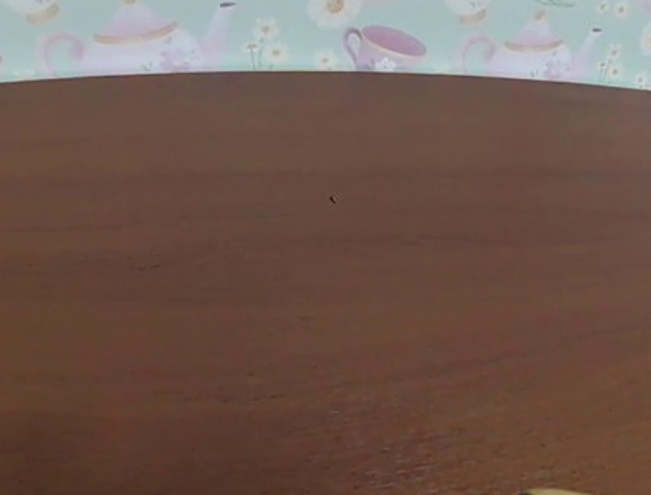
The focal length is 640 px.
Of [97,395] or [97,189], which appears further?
[97,189]

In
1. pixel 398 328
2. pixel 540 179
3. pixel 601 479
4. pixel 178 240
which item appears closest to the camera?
pixel 601 479

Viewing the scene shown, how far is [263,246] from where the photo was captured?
11.37 inches

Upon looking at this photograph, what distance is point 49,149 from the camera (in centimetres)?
32.4

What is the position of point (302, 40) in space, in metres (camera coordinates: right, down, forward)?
(-0.014, -0.142, 0.425)

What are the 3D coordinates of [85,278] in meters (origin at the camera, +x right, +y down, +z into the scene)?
(-0.102, 0.014, 0.260)

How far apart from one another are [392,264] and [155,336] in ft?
0.36

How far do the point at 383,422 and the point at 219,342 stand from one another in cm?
7.1

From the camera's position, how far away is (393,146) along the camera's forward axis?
0.36 metres

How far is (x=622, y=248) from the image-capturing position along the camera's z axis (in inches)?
12.74

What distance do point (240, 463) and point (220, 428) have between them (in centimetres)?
1.6

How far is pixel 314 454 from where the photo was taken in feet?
0.71

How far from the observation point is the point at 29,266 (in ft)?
0.85

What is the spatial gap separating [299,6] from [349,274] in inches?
8.46

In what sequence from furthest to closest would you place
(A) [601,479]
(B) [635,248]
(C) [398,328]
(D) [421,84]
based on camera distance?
1. (D) [421,84]
2. (B) [635,248]
3. (C) [398,328]
4. (A) [601,479]

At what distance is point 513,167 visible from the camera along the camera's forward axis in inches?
14.33

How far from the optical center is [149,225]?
29.0 cm

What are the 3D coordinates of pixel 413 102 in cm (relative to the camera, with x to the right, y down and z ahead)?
(5.8, -9.3, 40.6)

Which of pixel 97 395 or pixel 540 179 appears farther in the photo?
pixel 540 179

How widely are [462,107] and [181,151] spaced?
19.0 centimetres

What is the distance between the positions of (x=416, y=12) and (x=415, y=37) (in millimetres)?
19

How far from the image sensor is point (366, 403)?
234 millimetres

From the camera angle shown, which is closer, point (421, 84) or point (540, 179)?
point (540, 179)
